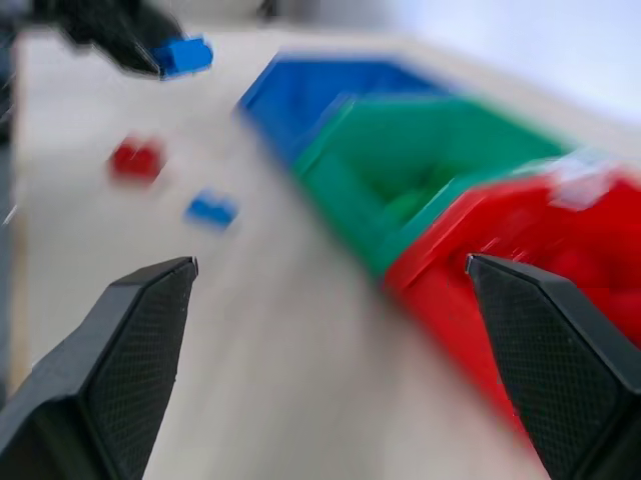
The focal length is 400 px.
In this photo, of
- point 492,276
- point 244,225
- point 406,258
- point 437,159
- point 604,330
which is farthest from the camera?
point 437,159

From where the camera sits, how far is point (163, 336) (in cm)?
7.9

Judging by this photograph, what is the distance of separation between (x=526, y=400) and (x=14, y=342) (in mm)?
215

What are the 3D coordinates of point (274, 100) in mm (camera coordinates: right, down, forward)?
(-39, -132, 378)

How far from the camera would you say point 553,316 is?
6.8 centimetres

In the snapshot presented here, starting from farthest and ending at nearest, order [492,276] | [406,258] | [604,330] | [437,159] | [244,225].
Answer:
[437,159], [244,225], [406,258], [492,276], [604,330]

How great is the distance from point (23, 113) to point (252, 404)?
0.370m

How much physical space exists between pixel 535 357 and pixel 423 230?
14.5 cm

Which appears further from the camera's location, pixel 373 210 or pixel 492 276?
pixel 373 210

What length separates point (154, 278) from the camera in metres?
0.078

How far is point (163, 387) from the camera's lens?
78 millimetres

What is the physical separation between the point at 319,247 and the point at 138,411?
21.0cm

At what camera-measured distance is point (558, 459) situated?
0.218 feet

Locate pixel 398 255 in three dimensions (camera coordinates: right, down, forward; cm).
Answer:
(4.6, 0.9, 22.1)

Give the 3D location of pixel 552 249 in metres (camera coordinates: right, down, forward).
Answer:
(0.149, 0.007, 0.247)

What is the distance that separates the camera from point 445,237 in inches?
8.15

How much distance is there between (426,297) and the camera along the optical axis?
0.209 meters

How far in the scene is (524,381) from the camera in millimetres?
77

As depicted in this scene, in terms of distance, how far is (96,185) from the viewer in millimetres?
298

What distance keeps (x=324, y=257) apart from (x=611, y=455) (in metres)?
0.210

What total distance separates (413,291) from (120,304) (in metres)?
0.170

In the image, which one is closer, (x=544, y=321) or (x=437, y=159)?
(x=544, y=321)
